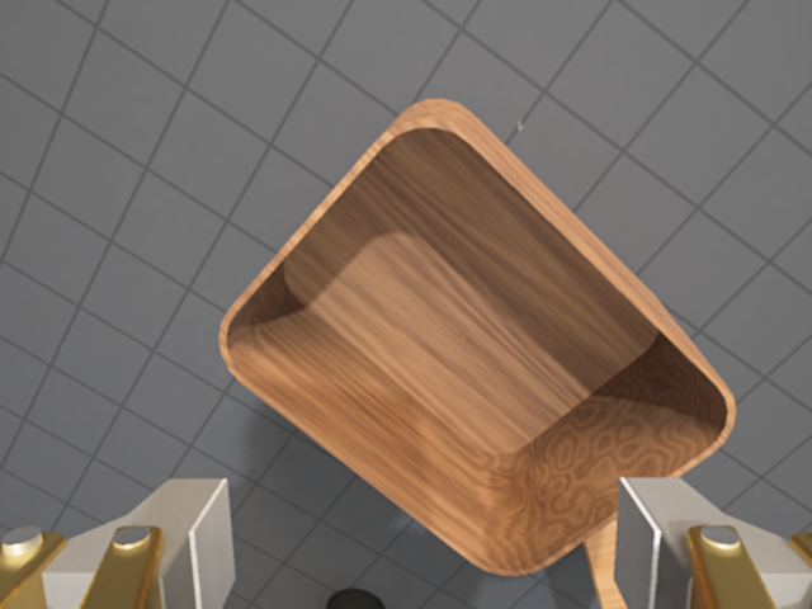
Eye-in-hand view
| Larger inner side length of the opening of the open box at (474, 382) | 100 millimeters |
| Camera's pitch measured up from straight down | 23° |
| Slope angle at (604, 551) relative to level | 0° |
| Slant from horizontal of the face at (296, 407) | 89° |
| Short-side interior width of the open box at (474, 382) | 74 millimeters |
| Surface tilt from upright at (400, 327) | 90° |
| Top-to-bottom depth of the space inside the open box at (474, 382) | 49 millimeters |
